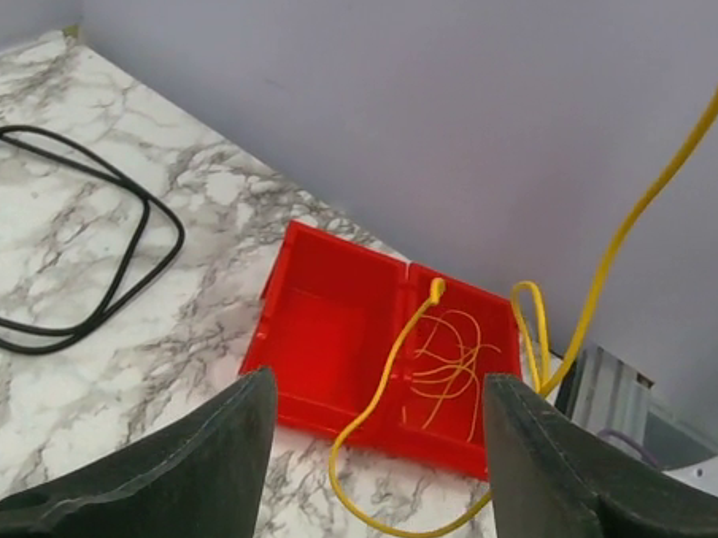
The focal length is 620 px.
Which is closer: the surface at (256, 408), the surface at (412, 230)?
The surface at (256, 408)
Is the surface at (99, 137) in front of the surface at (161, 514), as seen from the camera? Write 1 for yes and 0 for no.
0
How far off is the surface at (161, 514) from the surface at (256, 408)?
About 5.1 centimeters
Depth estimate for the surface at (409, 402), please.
About 58.3 centimeters
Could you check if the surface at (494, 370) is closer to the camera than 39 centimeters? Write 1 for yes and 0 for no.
0
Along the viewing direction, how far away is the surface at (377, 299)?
About 62.5 centimeters
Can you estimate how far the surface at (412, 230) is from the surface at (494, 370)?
About 23.9 centimeters
